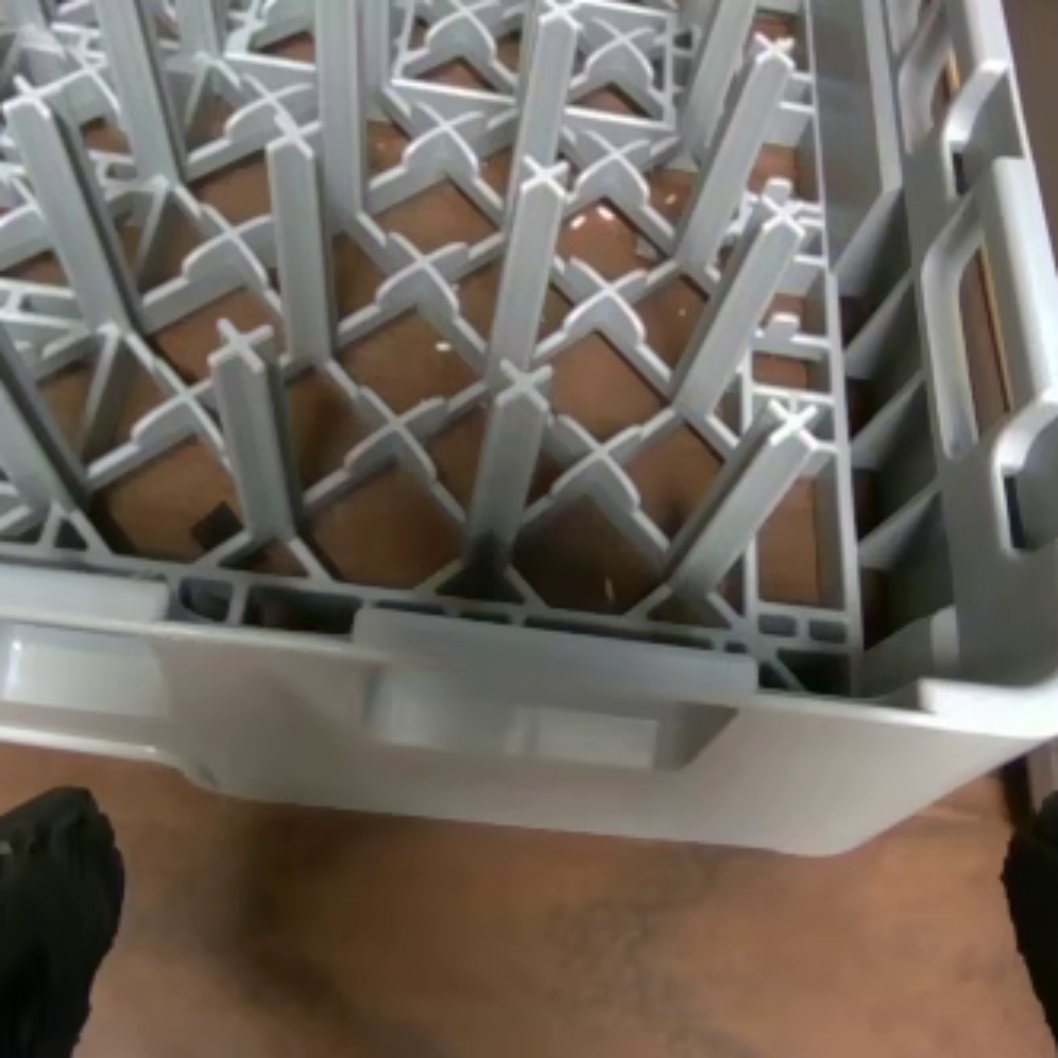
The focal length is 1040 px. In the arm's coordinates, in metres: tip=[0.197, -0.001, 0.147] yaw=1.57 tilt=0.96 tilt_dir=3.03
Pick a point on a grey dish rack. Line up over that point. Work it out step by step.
Grey dish rack: at (103, 313)
Spot straight below the gripper: (438, 961)
Offset right in the image ≈ -0.096 m
Offset up in the image ≈ 0.147 m
Image right, in the arm's axes = (cos(yaw), sin(yaw)) = (cos(1.57), sin(1.57)) = (0.001, 1.000)
Image up, in the arm's axes = (-sin(yaw), cos(yaw)) = (-1.000, 0.001)
Move = offset right × image right + offset up × image up = -0.096 × (0.001, 1.000) + 0.147 × (-1.000, 0.001) = (-0.147, -0.096) m
Target = tip + move = (0.197, -0.001) + (-0.147, -0.096) = (0.050, -0.097) m
Length of the move = √((-0.147)² + (-0.096)²) = 0.176 m
Already lined up (within 0.02 m)? 0.176 ≥ 0.02, so no
